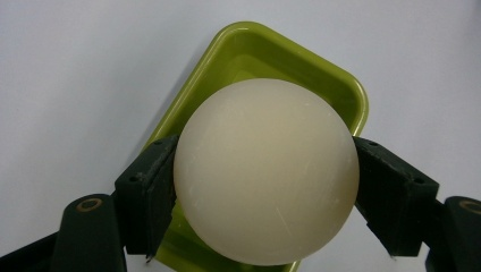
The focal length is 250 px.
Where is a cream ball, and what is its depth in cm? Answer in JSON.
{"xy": [266, 167], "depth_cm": 7.6}
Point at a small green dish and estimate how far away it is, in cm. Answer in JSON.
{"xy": [250, 52], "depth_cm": 14.9}
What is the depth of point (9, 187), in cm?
14.3
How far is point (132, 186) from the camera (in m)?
0.064
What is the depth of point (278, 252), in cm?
7.5
